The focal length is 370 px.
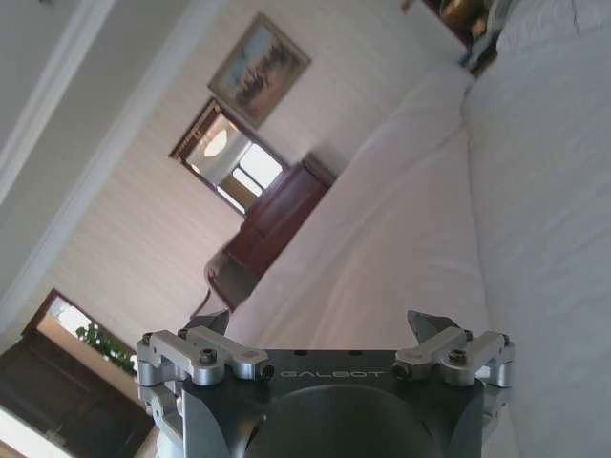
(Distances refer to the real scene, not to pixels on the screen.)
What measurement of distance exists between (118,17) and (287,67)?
4.396ft

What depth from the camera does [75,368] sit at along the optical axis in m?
4.607

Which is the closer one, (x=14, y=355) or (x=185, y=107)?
(x=185, y=107)

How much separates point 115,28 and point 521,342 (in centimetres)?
304.4

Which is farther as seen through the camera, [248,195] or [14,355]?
[14,355]

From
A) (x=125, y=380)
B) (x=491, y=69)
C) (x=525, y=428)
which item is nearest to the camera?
(x=525, y=428)

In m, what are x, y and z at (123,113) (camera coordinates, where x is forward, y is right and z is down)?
(3.474, -1.661, -1.108)

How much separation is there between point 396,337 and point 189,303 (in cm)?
405.7

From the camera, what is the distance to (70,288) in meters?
4.276

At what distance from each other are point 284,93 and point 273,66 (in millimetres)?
242

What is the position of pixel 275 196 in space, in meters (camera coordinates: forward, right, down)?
(3.182, -0.220, -0.300)

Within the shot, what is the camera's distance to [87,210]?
154.86 inches

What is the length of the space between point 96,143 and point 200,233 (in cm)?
127.5

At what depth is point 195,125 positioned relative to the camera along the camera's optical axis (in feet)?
11.341

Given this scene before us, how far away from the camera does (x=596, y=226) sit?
467 mm

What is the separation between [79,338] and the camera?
457.8 centimetres

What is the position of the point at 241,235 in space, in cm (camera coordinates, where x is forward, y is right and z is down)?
(335.2, -53.9, 3.4)

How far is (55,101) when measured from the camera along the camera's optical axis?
2.607 meters

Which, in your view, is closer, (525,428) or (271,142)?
(525,428)

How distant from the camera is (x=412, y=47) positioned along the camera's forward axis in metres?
3.082

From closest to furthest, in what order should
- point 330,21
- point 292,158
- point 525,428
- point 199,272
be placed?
point 525,428 → point 330,21 → point 292,158 → point 199,272

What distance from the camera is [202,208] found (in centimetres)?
377.6

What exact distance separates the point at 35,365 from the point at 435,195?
5.256 m
